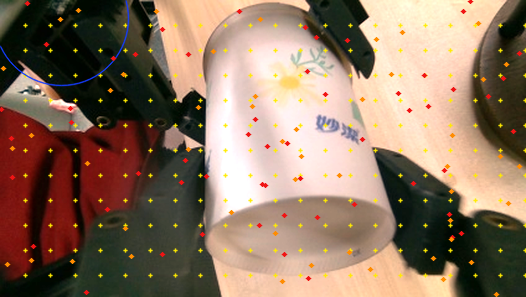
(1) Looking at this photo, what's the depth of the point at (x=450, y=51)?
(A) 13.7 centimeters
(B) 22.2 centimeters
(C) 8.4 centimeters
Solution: (A)
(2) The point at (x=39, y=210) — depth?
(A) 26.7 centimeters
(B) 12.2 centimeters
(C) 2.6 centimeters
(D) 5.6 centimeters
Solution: (A)
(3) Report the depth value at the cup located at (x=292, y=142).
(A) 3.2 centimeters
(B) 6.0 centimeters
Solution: (B)
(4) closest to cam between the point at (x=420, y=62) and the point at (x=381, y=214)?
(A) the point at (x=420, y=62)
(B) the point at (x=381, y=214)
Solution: (B)
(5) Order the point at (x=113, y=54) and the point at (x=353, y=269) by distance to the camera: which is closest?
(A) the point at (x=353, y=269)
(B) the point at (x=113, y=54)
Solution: (B)
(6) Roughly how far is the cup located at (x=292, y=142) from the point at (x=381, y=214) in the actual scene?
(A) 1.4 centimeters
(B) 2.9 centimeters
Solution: (B)
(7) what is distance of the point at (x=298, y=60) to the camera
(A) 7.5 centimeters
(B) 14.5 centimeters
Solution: (A)
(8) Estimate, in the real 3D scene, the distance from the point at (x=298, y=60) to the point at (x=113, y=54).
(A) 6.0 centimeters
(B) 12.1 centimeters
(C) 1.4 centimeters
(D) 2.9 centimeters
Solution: (A)
